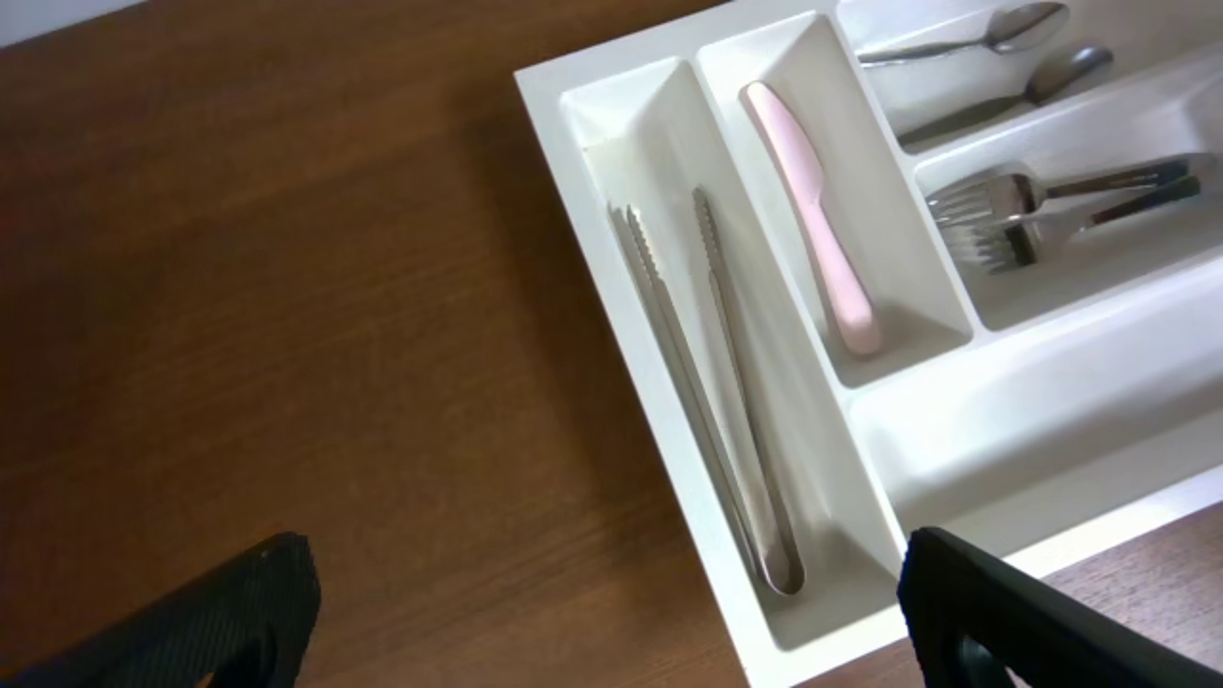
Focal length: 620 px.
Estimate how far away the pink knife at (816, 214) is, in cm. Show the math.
Physical size ≈ 17.2 cm
Endpoints: (763, 85), (872, 352)
Apparent size = √((872 − 763)² + (352 − 85)²) = 288 px
Depth = focal length × physical size / apparent size = 620 × 17.2 / 288 = 37.0 cm
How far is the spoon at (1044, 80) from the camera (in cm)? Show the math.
Physical size ≈ 10.6 cm
Endpoints: (941, 135), (1105, 49)
Apparent size = √((1105 − 941)² + (135 − 49)²) = 185 px
Depth = focal length × physical size / apparent size = 620 × 10.6 / 185 = 35.5 cm
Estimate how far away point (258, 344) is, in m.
0.352
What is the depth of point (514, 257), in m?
0.364
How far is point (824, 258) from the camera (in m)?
0.363
